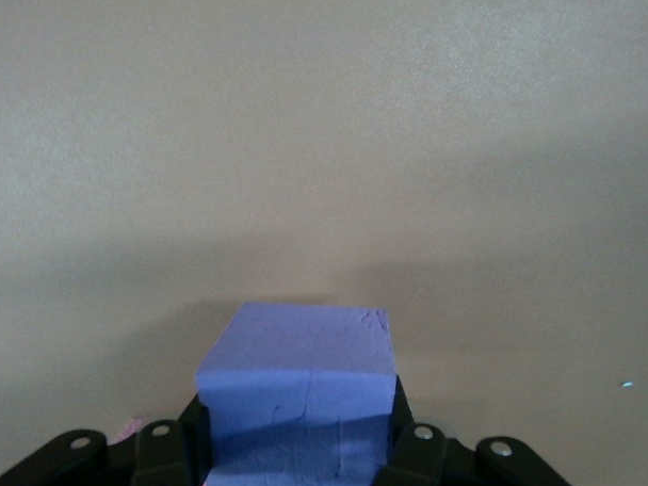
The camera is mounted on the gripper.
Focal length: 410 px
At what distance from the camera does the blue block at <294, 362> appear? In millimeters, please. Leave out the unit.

131

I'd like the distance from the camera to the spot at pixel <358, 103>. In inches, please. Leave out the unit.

9.1

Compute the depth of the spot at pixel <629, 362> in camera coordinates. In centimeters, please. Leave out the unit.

26.5

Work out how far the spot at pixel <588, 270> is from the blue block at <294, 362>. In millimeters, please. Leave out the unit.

213

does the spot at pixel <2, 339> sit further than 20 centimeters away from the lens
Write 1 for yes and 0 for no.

1

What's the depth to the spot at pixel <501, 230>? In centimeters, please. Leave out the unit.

24.7

